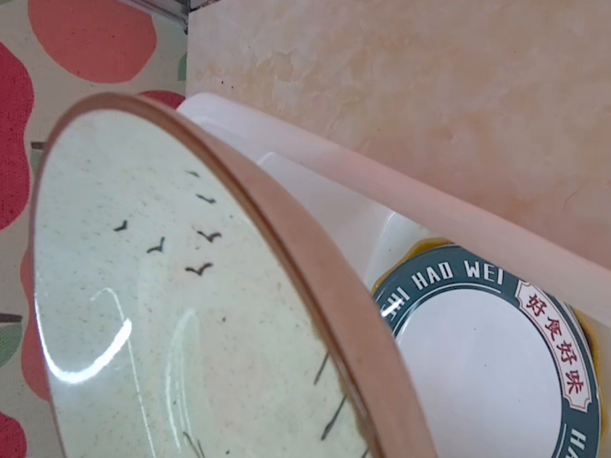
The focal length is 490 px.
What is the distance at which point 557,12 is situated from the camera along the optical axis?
318 mm

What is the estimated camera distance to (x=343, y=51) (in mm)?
463

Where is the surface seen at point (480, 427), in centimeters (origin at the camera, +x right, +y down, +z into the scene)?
(11.0, 11.8, 28.4)

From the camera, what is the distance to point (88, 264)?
175mm

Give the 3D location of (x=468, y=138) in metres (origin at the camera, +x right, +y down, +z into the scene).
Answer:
(0.123, -0.065, 0.358)

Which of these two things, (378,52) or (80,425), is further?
(378,52)

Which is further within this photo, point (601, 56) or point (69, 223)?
point (601, 56)

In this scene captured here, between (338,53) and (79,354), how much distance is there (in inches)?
13.88

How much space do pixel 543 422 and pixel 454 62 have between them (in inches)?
10.14

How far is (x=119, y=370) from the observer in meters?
0.186

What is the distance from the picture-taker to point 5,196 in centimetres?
59.9

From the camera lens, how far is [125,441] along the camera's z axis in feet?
0.614

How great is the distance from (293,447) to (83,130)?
9.3cm

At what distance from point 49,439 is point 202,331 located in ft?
1.789

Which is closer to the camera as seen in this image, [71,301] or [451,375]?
[71,301]

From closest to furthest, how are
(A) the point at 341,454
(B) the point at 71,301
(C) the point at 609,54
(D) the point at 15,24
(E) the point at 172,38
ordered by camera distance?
(A) the point at 341,454, (B) the point at 71,301, (C) the point at 609,54, (D) the point at 15,24, (E) the point at 172,38

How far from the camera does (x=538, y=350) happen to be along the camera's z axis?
10.14 inches

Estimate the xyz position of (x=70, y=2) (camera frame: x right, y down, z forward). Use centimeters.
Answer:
(-23.9, -22.4, 64.9)

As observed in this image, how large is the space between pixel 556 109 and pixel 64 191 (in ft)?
0.933

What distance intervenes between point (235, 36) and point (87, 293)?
452mm

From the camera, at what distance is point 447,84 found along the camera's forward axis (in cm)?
37.8

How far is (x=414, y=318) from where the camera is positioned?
1.063ft

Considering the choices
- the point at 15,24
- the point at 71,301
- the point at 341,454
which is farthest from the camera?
the point at 15,24
